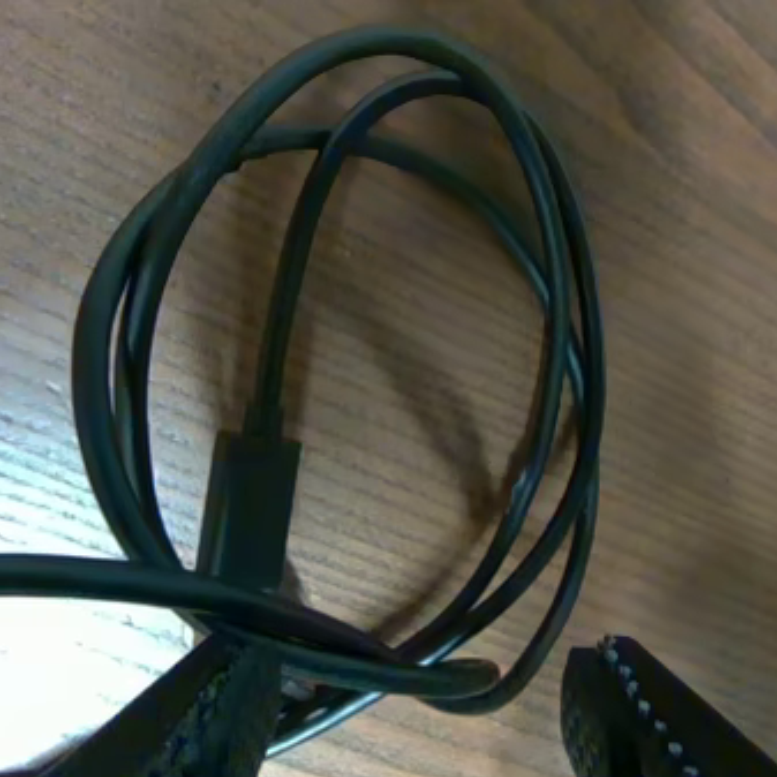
what's the forward distance to the plug at (254, 489) from the fingertips along the tool axis
(in cm)
5.6 cm
Which way is the plug at (254, 489) from the gripper, left or right?
Left
